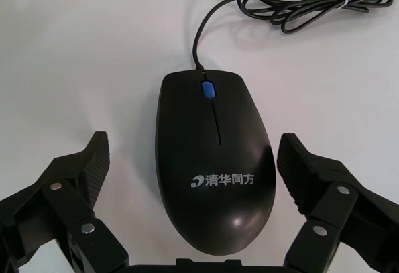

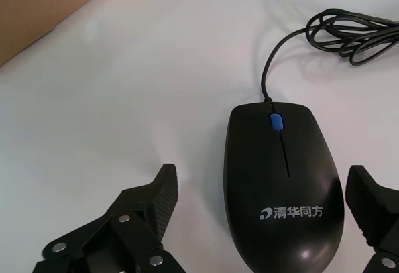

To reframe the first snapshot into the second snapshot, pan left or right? left
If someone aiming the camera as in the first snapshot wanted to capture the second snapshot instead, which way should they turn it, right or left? left
